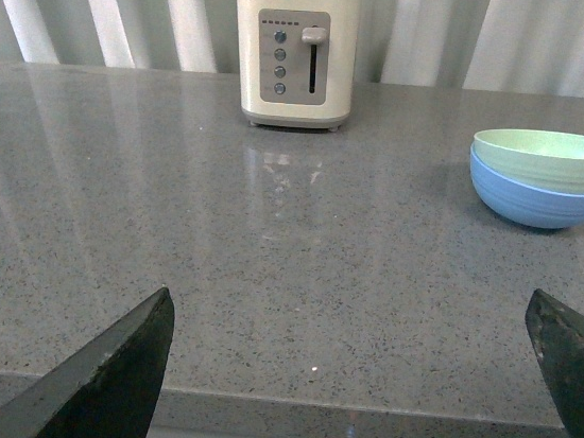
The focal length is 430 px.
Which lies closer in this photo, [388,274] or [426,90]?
[388,274]

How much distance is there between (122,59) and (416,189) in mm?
680

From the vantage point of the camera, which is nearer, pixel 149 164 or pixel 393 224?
pixel 393 224

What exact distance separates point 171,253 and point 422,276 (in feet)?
0.673

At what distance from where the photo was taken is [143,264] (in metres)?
0.343

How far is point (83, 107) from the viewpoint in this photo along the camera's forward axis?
2.171 ft

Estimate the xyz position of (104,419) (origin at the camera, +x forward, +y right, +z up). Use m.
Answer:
(0.073, -0.032, -0.034)

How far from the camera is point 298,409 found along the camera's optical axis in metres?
0.244

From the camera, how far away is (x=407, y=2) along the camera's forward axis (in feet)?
2.380

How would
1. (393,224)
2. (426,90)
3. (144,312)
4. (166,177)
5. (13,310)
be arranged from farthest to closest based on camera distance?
(426,90), (166,177), (393,224), (13,310), (144,312)

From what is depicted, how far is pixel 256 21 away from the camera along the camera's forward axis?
50.0cm

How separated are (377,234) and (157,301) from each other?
30.7cm

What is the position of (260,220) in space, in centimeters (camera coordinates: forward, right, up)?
(40.1, -2.9, -0.1)

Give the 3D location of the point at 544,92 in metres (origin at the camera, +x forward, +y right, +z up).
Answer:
(0.780, 0.479, 0.240)

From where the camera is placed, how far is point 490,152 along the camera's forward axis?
1.219ft

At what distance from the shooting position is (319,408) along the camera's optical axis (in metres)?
0.242

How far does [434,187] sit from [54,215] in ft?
1.257

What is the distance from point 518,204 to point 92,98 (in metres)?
0.654

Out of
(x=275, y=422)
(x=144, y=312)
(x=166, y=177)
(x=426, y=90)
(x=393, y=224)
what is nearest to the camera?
(x=144, y=312)

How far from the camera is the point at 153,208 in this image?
0.414 metres

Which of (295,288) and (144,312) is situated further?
(295,288)

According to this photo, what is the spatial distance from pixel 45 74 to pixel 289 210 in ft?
2.196

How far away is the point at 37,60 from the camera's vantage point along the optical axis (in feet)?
2.855
